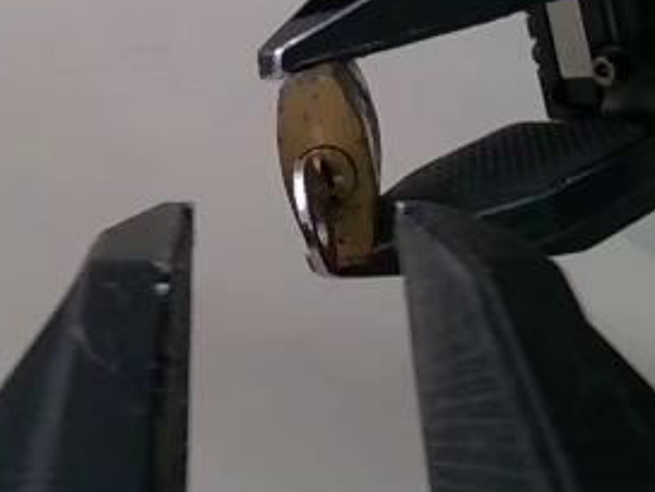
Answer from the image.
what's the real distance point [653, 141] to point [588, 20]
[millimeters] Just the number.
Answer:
26
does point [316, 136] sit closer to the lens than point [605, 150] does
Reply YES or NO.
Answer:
YES
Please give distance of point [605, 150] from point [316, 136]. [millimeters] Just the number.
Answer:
53
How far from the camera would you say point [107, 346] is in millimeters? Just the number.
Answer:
70
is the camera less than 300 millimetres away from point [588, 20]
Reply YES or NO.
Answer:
YES
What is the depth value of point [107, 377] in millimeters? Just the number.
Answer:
68
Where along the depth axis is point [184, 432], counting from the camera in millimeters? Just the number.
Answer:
70
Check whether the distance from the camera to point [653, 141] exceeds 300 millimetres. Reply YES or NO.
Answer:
NO
